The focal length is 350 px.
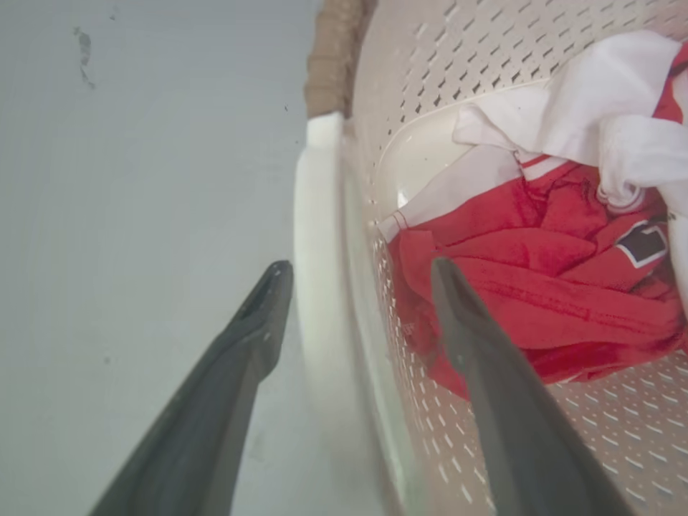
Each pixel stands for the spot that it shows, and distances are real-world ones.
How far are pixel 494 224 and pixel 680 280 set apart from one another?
0.110 metres

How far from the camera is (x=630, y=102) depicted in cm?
20.3

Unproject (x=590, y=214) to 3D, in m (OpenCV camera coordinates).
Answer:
(0.161, -0.028, 0.216)

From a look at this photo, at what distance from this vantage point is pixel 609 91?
8.05 inches

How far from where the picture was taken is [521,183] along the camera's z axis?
0.239 metres

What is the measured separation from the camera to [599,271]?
0.199m

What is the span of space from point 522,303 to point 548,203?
0.076 meters

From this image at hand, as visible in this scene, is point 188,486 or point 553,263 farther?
point 553,263

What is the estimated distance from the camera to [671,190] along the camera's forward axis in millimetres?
178

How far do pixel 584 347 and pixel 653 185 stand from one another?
0.336ft

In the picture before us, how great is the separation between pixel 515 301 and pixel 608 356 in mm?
64

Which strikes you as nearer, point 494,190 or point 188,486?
point 188,486

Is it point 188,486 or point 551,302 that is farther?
point 551,302

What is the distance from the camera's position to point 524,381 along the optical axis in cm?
6.3

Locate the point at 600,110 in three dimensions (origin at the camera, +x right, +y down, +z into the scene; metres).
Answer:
(0.165, -0.096, 0.208)

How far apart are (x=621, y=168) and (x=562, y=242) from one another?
5.4cm

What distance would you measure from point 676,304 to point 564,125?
12.9 centimetres

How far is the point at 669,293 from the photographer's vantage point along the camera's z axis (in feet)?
0.625

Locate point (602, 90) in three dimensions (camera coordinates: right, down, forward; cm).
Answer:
(16.5, -10.7, 20.6)

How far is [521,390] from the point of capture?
6.2 cm

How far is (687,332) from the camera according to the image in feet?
0.623
